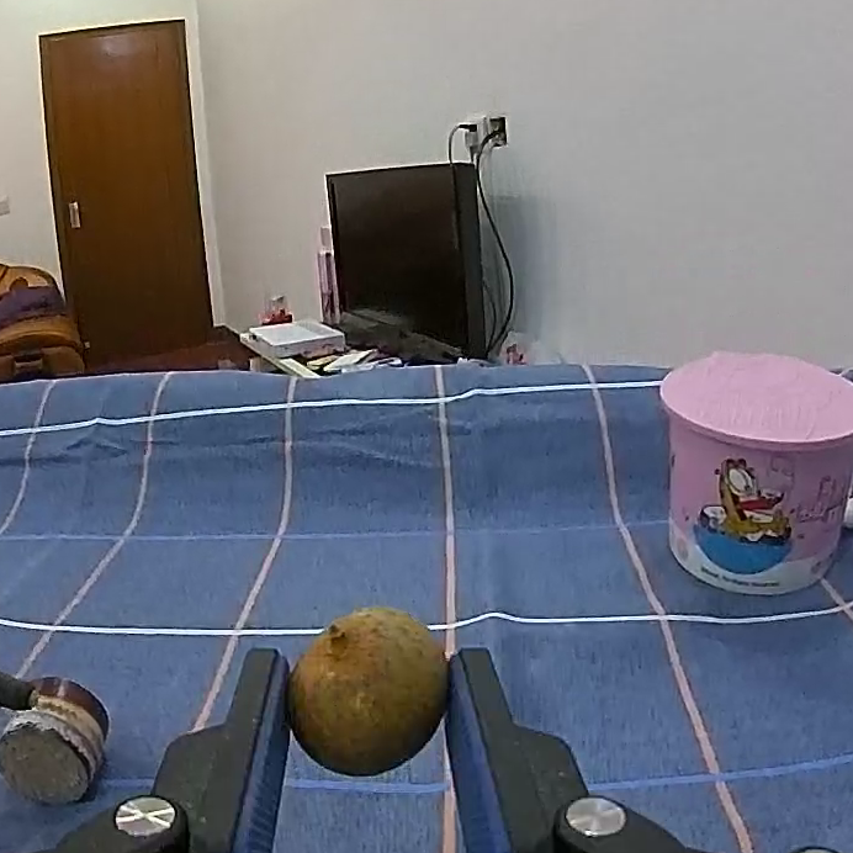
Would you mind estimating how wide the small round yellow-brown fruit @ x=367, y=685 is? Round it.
0.03 m

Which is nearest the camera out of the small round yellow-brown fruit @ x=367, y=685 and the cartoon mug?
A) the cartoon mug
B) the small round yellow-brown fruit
B

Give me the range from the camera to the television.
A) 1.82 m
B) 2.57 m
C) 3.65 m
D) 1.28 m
A

